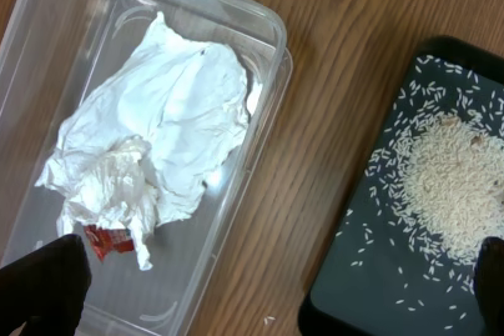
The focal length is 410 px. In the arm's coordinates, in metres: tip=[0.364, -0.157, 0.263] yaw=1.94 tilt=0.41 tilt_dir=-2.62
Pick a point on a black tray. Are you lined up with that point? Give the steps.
Black tray: pixel (351, 306)
Where the gripper would land: (301, 141)
Error right in the image: about 0.046 m
Error up in the image: about -0.148 m
Image right, in the arm's axes = (cos(yaw), sin(yaw)) = (cos(1.94), sin(1.94)) = (-0.361, 0.933)
Image up, in the arm's axes = (-sin(yaw), cos(yaw)) = (-0.933, -0.361)
Move = error right * image right + error up * image up = 0.046 * (-0.361, 0.933) + (-0.148) * (-0.933, -0.361) = (0.121, 0.096) m
New position = tip + move = (0.364, -0.157) + (0.121, 0.096) = (0.485, -0.061) m
Distance to move = sqrt(0.121^2 + 0.096^2) = 0.154 m
Lined up (within 0.02 m)? 0.154 >= 0.02, so no
